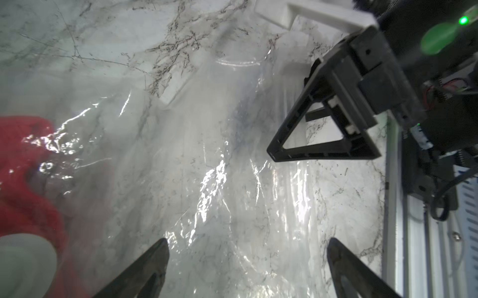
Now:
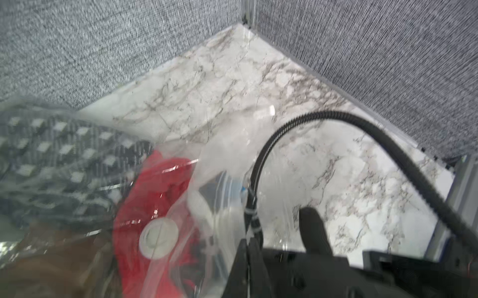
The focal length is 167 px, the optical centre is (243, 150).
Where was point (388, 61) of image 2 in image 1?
out of view
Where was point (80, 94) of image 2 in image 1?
out of view
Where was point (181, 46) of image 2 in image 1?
out of view
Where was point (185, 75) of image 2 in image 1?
out of view
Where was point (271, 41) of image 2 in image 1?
out of view
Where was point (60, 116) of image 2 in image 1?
out of view
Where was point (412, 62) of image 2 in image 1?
out of view
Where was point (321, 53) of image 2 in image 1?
out of view
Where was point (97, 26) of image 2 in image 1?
out of view
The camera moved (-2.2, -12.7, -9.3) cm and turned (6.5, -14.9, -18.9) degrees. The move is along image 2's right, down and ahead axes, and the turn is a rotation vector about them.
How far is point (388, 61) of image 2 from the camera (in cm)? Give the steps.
In image 1: out of view, so can't triangulate
Depth by eye ~ 38.8 cm
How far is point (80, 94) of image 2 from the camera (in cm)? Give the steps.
In image 1: out of view, so can't triangulate
Depth by eye ~ 38.2 cm
